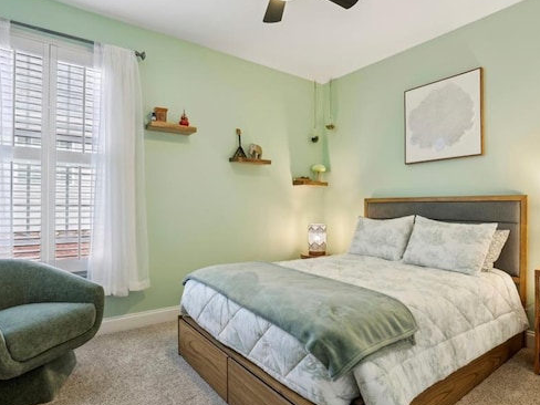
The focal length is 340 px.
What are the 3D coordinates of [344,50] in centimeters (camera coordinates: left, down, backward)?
(-81, -163, -364)

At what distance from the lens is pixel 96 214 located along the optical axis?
3.01m

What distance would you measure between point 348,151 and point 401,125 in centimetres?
79

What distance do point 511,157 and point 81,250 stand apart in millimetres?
3745

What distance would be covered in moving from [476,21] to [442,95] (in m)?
0.66

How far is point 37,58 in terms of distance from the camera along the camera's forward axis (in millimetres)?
2904

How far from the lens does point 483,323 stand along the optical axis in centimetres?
193

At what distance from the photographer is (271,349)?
1.58 meters

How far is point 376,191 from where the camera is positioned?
12.6 ft

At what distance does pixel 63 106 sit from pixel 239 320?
2.40 metres

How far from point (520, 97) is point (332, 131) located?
2.19 m

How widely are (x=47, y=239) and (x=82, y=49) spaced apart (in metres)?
1.63

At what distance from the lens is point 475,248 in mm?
2367

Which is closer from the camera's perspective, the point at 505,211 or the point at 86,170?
the point at 505,211

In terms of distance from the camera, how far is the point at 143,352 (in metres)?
2.69

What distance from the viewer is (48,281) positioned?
243 cm

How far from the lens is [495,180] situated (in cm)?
280

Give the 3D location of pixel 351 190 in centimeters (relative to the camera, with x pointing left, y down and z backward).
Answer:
(-103, -14, -417)

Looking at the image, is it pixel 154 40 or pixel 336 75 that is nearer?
pixel 154 40

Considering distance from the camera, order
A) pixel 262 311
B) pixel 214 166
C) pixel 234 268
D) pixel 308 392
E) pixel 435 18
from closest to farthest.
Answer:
pixel 308 392
pixel 262 311
pixel 234 268
pixel 435 18
pixel 214 166

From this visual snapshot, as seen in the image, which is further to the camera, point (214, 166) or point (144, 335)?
point (214, 166)

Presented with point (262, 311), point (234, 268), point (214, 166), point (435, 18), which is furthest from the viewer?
point (214, 166)

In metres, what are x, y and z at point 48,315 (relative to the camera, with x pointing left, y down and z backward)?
(1.28, 0.67, -2.07)
